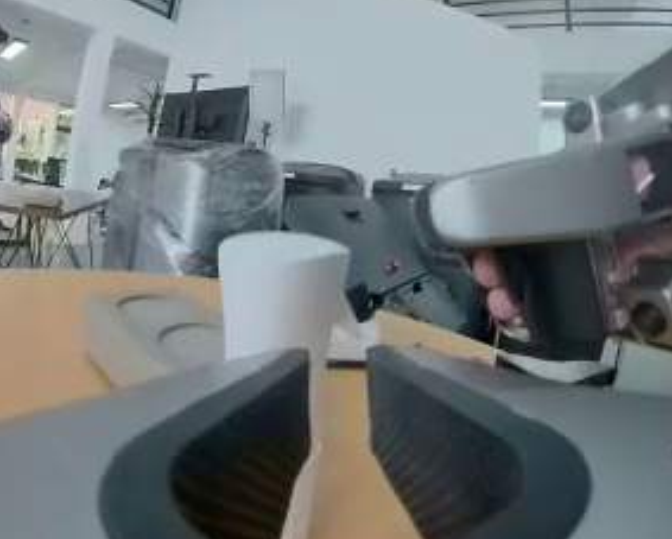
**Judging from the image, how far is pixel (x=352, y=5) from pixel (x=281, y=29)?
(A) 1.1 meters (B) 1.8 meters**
A

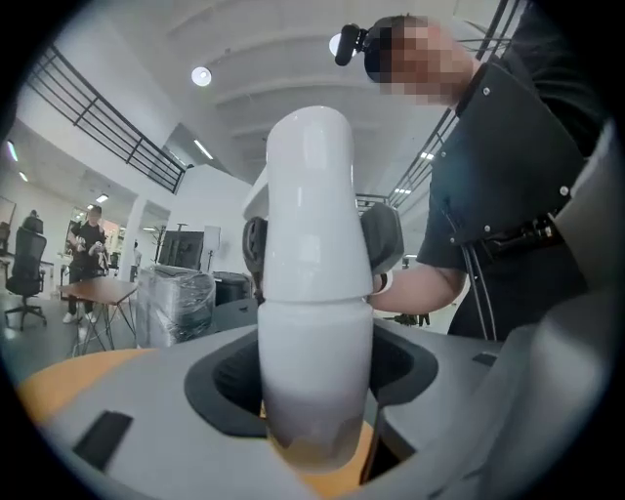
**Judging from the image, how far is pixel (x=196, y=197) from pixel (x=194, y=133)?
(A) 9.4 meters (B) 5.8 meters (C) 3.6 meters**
C

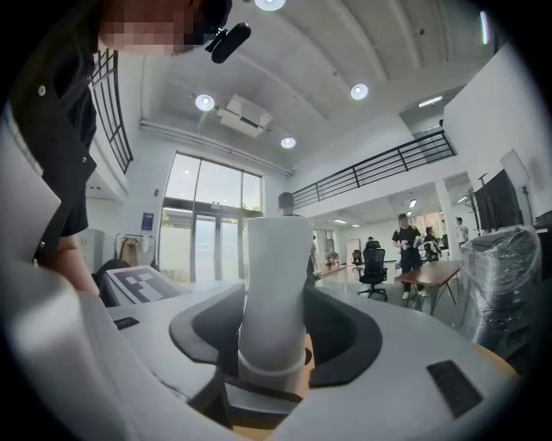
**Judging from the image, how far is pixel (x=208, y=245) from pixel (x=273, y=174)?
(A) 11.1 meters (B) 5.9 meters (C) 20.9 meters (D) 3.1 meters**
B

